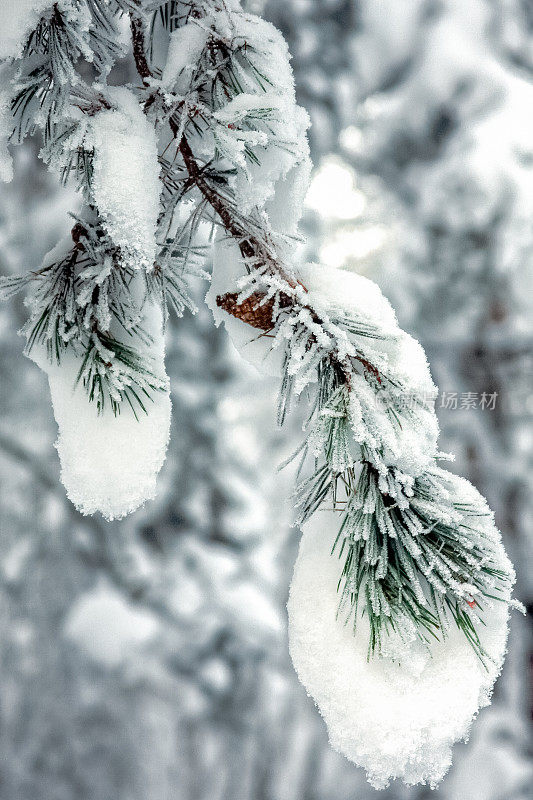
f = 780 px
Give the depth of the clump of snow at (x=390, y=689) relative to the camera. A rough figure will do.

0.48 m

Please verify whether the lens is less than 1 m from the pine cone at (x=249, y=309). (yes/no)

yes

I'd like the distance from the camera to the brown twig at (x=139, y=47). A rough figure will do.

0.55 m

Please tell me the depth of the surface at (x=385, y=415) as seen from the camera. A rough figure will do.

0.50 m

